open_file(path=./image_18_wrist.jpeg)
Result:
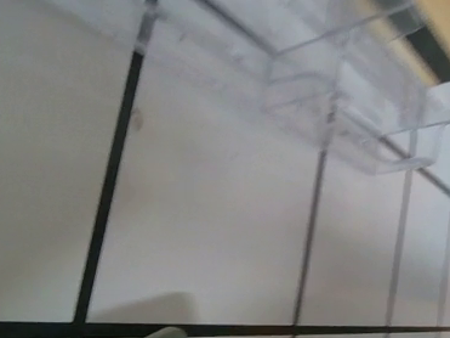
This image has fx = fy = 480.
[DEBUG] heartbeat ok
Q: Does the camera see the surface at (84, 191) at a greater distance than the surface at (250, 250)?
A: no
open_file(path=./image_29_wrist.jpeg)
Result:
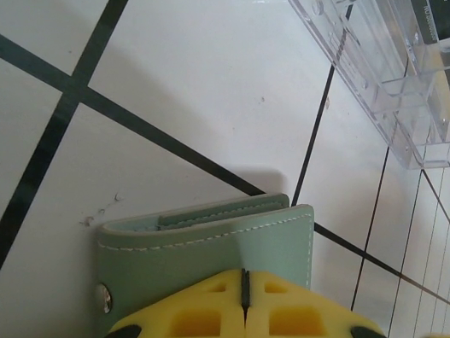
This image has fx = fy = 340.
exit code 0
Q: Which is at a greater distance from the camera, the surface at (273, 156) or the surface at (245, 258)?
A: The surface at (273, 156) sits farther back.
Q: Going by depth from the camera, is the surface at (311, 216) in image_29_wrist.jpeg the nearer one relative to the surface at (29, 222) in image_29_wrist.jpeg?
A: no
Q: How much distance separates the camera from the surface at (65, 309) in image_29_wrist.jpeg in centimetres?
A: Close to 7.8 centimeters.
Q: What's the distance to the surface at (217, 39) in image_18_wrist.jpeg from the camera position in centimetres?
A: It's roughly 15.4 centimeters from the lens.
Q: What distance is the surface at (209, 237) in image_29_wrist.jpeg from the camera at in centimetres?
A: 8.6 centimeters from the camera.
